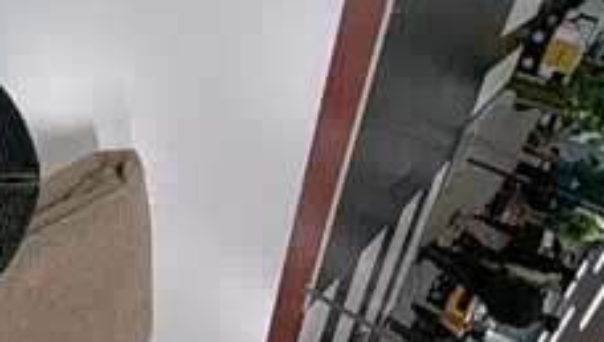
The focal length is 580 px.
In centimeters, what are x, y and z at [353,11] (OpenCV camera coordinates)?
(24.7, -79.2, 292.2)

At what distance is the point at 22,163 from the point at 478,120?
715.3 cm

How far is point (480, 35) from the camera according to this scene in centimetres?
545.1

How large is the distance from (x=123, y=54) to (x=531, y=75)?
8.70 meters

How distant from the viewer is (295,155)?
0.62m

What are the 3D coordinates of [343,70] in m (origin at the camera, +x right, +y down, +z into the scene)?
(0.207, -0.535, 3.114)

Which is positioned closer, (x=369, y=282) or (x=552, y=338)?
(x=369, y=282)

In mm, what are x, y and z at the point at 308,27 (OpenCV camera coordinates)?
(4, -130, 530)

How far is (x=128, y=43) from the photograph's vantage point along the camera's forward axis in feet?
1.08

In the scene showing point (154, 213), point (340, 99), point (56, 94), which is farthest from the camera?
point (340, 99)

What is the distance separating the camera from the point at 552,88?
839.5 cm

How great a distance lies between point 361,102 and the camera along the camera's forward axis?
3445 millimetres

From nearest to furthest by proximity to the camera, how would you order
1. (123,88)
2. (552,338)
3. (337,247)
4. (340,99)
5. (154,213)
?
(123,88), (154,213), (340,99), (337,247), (552,338)

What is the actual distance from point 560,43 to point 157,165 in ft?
28.73

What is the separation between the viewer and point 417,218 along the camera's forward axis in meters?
6.15

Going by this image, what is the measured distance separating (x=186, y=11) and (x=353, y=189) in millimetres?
3637

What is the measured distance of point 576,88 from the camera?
8706 millimetres

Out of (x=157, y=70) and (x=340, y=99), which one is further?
(x=340, y=99)

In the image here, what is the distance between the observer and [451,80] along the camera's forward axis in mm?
5128

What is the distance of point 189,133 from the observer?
42.5 centimetres

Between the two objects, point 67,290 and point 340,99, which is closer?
point 67,290

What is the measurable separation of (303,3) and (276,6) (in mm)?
46

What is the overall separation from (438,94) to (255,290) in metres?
4.45
